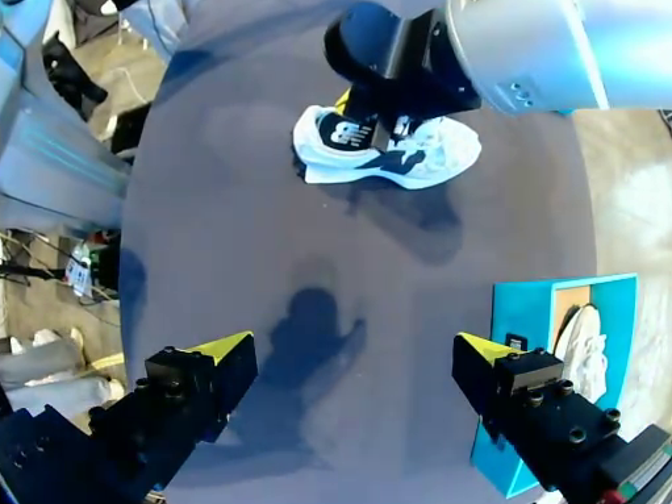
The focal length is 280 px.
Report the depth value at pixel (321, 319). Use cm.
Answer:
39.3
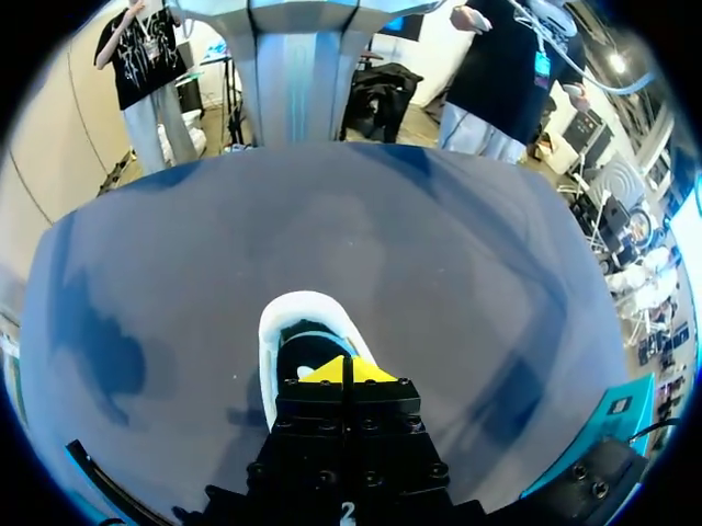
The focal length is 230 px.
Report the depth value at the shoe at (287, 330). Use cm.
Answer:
12.3
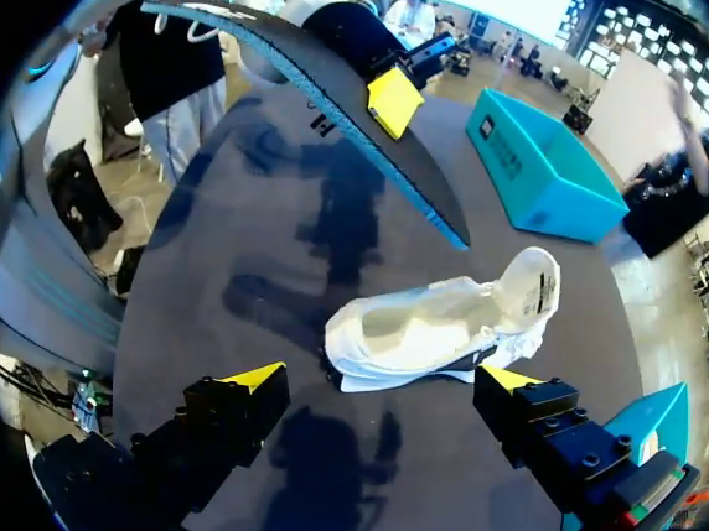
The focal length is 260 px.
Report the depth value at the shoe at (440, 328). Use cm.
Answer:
28.4
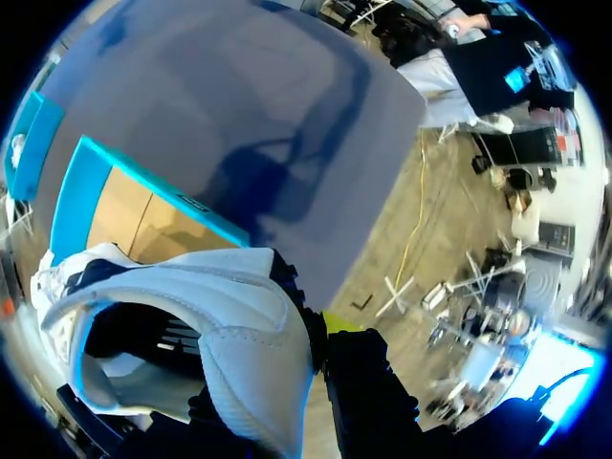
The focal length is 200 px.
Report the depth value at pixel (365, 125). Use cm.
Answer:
42.5
